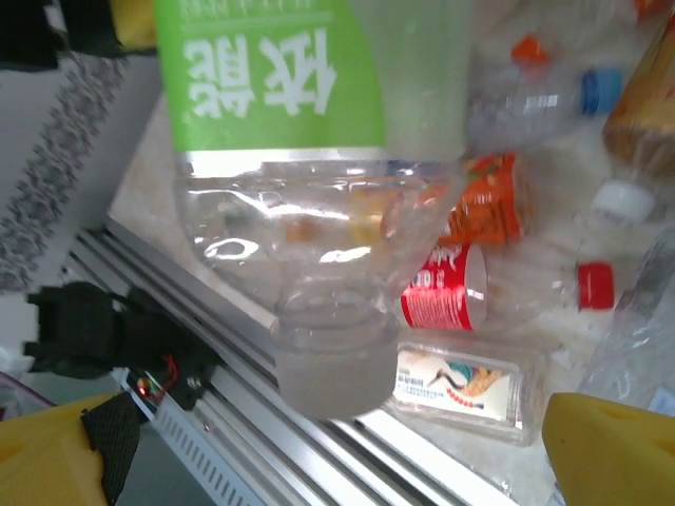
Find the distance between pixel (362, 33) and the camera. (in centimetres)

6.5

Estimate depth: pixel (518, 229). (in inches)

10.7

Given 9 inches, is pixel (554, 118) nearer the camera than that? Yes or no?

no

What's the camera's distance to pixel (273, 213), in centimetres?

7.6

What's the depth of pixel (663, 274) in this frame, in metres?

0.220

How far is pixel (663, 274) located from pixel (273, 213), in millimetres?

236

